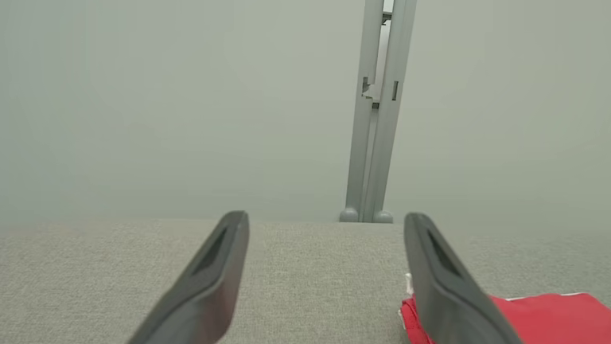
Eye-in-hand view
[request] How far is the spot at (458, 78) from where the picture was taken?
[reply] 71 centimeters.
[request] How far is the spot at (314, 119) from where the picture was taken?
[reply] 74 centimeters.
[request] How far is the spot at (260, 182) from where the picture was taken?
[reply] 78 centimeters.
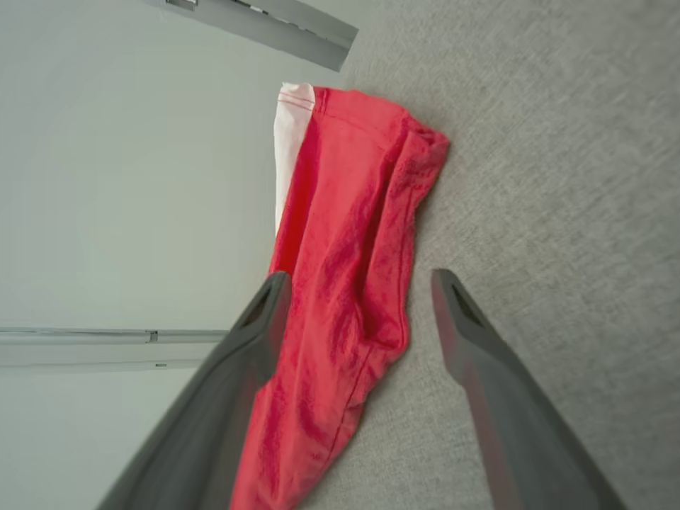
[request] How far is the spot at (188, 411) from where the picture was taken?
[reply] 7 centimeters.
[request] How far is the spot at (59, 36) from where the picture was taken?
[reply] 48 centimeters.
[request] How far is the spot at (569, 212) from where the picture was taken?
[reply] 10 centimeters.
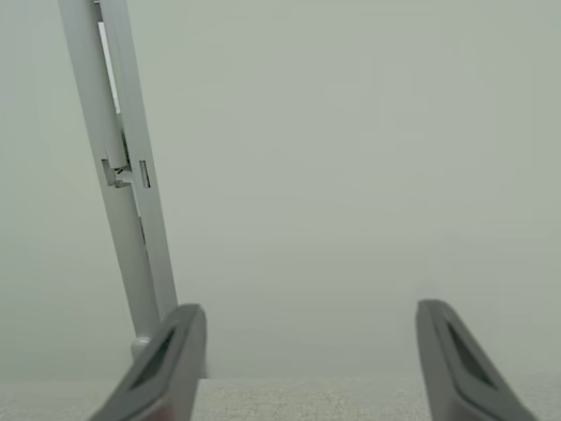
[request] How far is the spot at (282, 297) from where the picture was taken?
[reply] 72 centimeters.
[request] How far is the spot at (81, 401) from where the picture was taken?
[reply] 42 centimeters.
[request] How far is the spot at (226, 161) from where the picture was taken?
[reply] 67 centimeters.
